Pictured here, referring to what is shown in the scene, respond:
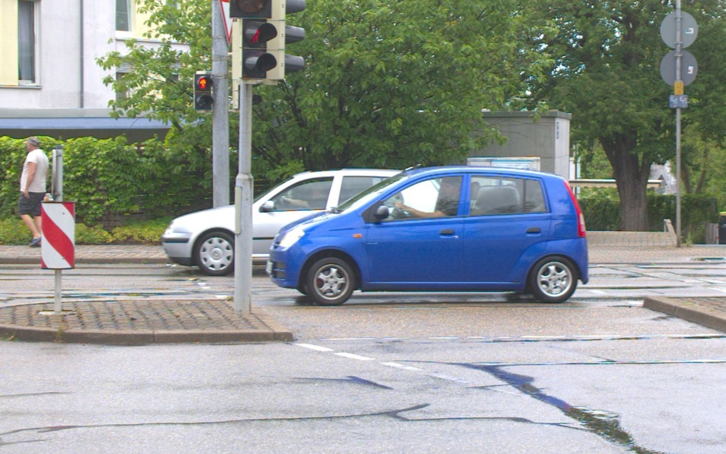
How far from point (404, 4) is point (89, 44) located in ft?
61.6

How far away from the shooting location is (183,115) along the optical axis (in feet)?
98.8

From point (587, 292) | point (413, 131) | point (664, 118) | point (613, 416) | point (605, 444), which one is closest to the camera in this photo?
point (605, 444)

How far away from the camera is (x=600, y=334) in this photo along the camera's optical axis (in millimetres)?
15556

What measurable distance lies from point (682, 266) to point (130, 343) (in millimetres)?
12242

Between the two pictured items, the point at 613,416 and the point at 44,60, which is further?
the point at 44,60

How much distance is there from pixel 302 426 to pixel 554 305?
8282mm

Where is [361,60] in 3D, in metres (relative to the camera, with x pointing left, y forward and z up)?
(0.02, 26.44, 2.53)

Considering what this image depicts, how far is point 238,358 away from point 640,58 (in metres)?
40.5

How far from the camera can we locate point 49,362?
13481 mm

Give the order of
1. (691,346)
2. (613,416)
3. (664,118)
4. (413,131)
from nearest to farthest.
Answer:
(613,416), (691,346), (413,131), (664,118)

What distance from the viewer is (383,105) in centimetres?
2825

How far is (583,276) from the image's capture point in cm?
1826

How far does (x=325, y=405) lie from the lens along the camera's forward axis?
446 inches

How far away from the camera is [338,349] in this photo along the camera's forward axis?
47.5ft

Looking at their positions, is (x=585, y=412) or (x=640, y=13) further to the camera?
(x=640, y=13)

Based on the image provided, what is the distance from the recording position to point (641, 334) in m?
15.6

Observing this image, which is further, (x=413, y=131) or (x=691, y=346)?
(x=413, y=131)

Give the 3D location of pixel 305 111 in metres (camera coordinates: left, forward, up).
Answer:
(0.97, 29.12, 1.93)

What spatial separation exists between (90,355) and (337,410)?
3.42 meters

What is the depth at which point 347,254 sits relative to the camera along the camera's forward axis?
17.9 m

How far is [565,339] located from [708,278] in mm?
7285

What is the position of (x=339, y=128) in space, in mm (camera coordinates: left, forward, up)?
(391, 28355, 1608)
